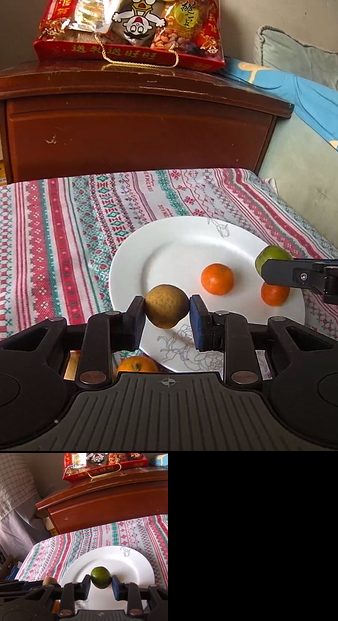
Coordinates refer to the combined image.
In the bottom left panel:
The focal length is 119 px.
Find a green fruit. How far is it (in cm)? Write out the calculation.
Position in the image: (101, 579)
Edge pixels: (96, 567), (105, 588)
Size in the image = sqrt((105 - 96)^2 + (588 - 567)^2) = 23 px
Physical size: about 2.9 cm
Distance from the camera = focal length * physical size / size in the image = 119 * 2.9 / 23 = 15.0 cm
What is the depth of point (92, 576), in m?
0.144
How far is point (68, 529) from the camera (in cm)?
43.6
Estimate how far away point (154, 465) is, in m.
0.394
